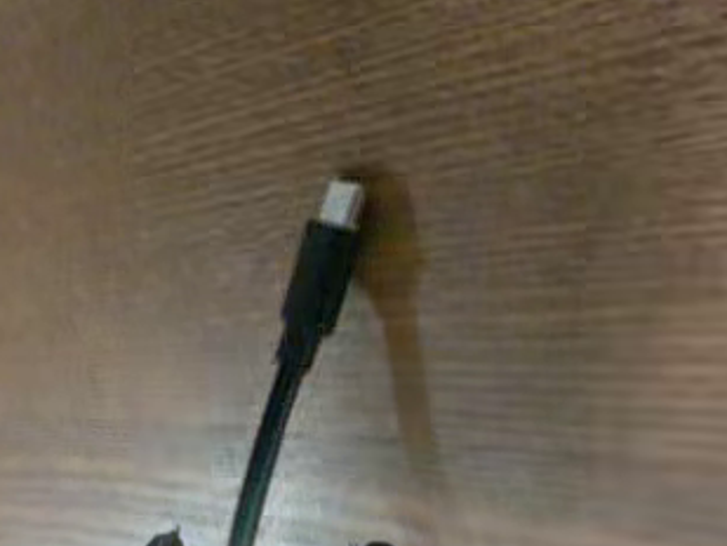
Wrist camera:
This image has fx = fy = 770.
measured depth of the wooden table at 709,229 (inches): 4.1
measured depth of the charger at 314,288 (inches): 5.0
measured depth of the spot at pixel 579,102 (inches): 4.2
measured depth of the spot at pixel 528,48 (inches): 4.3
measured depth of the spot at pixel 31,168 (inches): 7.2
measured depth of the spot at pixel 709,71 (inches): 3.9
